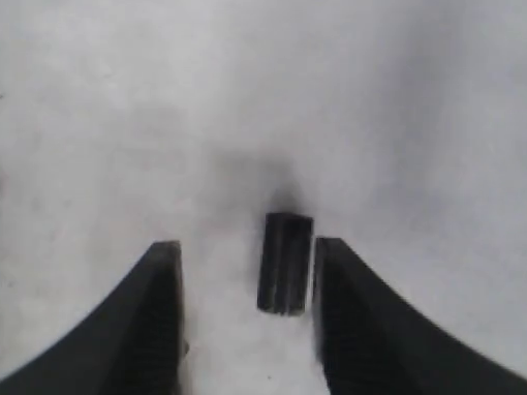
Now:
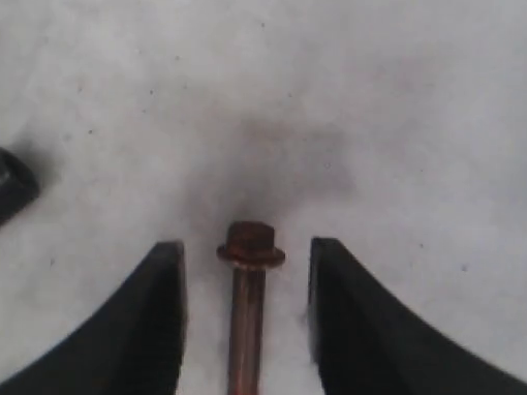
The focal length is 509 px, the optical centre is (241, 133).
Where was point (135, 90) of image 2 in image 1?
[29, 262]
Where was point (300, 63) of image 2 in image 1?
[169, 186]
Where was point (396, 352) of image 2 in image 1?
on the gripper
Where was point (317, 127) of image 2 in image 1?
[202, 237]
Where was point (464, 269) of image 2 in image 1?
hidden
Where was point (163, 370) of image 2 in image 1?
on the gripper
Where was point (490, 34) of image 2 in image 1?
[337, 98]
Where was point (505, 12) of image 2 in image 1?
[346, 73]
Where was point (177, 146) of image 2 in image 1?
[80, 298]
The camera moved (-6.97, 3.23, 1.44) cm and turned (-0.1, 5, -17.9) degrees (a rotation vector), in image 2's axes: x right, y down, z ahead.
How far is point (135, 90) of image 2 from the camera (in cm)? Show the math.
Match in image 1: (29, 262)
Lens distortion: small
Without the rotation = (29, 262) rotated by (0.1, -5, 17.9) degrees = (-56, 185)
Parallax in x = -56 - 135 = -191 px
Pixels from centre = -56 - 241 = -297 px
Depth = (focal length * move right - pixels from centre * move ahead) / parallax = (509 * (-6.97) - (-297) * 1.44) / (-191) = (-3547.73 - (-427.68)) / (-191) = -3120.05 / (-191) = 16.3 cm
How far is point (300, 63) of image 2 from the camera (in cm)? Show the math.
Match in image 1: (169, 186)
Lens distortion: small
Without the rotation = (169, 186) rotated by (0.1, -5, 17.9) degrees = (111, 154)
Parallax in x = 111 - 300 = -189 px
Pixels from centre = 111 - 241 = -130 px
Depth = (focal length * move right - pixels from centre * move ahead) / parallax = (509 * (-6.97) - (-130) * 1.44) / (-189) = (-3547.73 - (-187.2)) / (-189) = -3360.53 / (-189) = 17.8 cm
